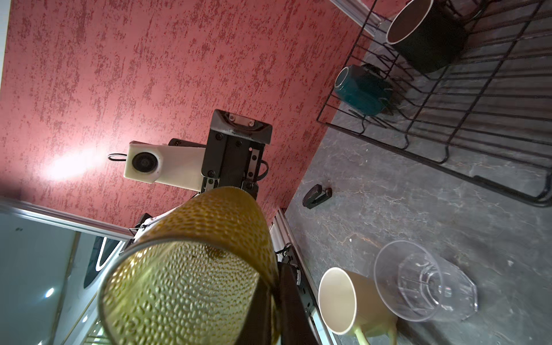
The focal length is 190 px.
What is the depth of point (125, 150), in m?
0.663
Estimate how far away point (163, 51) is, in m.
0.595
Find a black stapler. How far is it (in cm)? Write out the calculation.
Location: (316, 196)
Edge pixels: (302, 203), (329, 187)
Size in pixels = √((329 - 302)² + (203 - 187)²) = 31 px
Physical size ≈ 9.7 cm
Distance from the camera = focal length × physical size / size in pixels = 190 × 9.7 / 31 = 59.5 cm
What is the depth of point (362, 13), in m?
0.649
